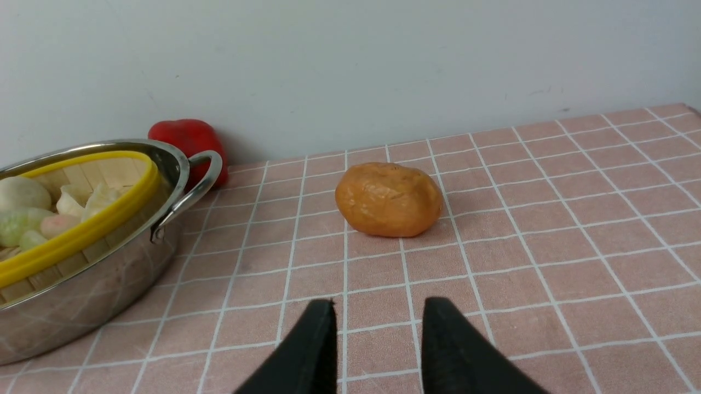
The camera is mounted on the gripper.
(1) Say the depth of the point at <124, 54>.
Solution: about 49 centimeters
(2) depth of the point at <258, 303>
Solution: about 34 centimeters
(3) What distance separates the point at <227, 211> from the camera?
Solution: about 46 centimeters
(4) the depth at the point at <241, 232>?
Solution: about 43 centimeters
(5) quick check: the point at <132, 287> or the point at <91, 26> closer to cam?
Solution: the point at <132, 287>
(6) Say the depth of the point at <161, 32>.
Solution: about 48 centimeters
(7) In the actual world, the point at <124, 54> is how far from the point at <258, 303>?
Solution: about 31 centimeters
